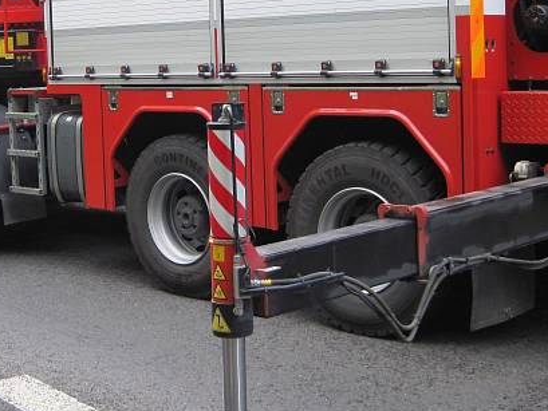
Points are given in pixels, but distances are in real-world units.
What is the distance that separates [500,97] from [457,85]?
254 mm

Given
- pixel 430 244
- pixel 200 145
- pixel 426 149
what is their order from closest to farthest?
pixel 430 244
pixel 426 149
pixel 200 145

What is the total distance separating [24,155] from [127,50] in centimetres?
154

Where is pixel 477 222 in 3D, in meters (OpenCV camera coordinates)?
(0.91, 0.07, 4.78)

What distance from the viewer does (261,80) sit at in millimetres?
6073

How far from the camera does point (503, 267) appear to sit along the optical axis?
5.52 metres

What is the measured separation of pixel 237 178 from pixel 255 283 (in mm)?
359

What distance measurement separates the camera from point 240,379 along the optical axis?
3527 mm

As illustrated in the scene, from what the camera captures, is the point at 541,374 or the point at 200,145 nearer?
the point at 541,374

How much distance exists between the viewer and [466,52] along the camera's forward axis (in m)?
5.23

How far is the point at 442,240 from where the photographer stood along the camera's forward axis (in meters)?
4.61

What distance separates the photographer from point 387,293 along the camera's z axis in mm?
5689

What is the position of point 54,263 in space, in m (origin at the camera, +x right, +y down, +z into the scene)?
(-1.67, 0.44, 7.91)

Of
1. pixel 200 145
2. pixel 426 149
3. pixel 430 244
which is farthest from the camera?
pixel 200 145

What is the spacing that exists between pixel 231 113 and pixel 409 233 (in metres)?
1.25

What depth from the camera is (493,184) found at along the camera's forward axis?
5402mm

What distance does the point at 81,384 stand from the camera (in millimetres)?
5047

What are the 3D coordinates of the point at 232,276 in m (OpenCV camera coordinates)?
(-0.14, 0.23, 3.51)

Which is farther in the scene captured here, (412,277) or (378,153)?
(378,153)

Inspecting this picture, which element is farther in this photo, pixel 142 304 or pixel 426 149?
pixel 142 304

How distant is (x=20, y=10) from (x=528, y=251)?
444cm

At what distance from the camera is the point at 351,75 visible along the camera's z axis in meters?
5.66

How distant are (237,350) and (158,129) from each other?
369 cm
